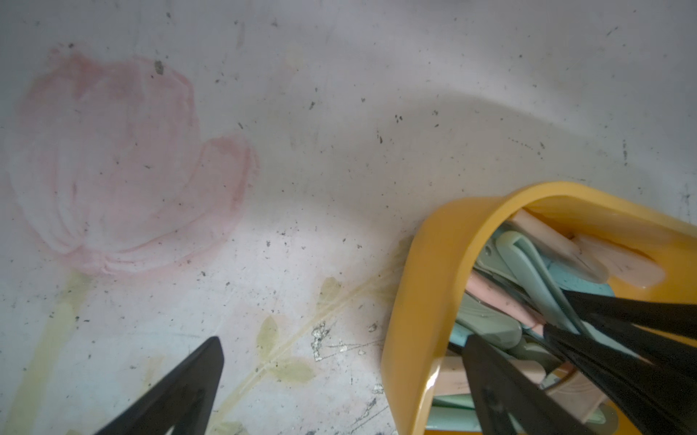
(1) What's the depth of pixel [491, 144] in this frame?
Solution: Roughly 16.8cm.
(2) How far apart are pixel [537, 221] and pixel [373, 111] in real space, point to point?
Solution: My estimate is 11.4cm.
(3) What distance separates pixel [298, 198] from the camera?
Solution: 14.5cm from the camera.
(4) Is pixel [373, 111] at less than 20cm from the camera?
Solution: Yep
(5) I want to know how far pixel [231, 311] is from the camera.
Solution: It's 14.4cm away.
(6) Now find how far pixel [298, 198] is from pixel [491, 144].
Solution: Straight line: 13.5cm.
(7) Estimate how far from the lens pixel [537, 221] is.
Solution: Looks like 14.3cm.
